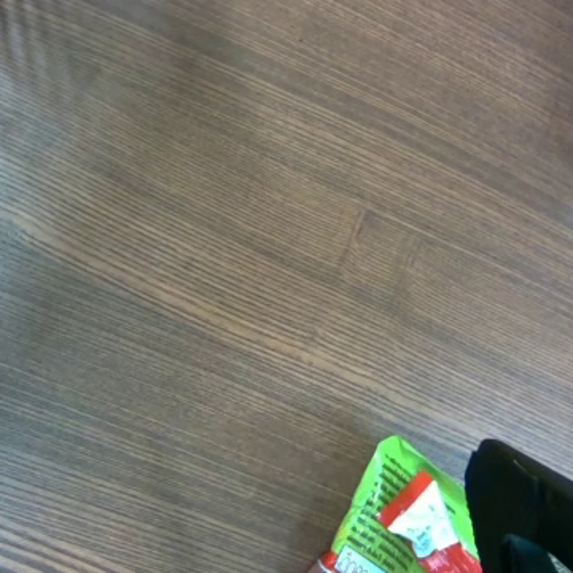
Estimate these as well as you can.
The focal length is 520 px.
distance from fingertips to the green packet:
7.6in.
